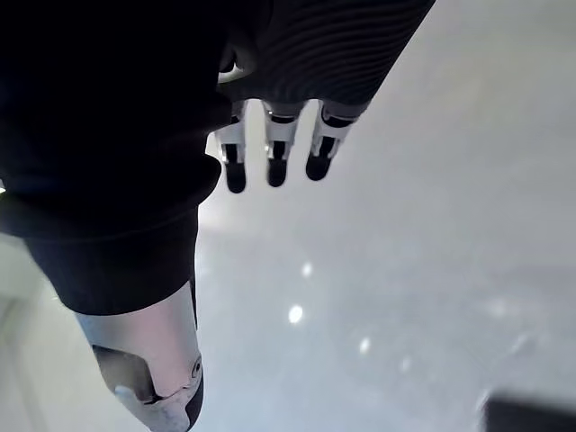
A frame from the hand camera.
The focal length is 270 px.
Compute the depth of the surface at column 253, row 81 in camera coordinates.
roughly 0.068 metres
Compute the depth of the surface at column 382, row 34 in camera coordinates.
roughly 0.061 metres
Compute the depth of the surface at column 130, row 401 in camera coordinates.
roughly 0.075 metres
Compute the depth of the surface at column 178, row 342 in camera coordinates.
roughly 0.074 metres
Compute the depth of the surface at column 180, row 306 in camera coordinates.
roughly 0.071 metres
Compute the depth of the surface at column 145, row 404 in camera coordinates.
roughly 0.076 metres
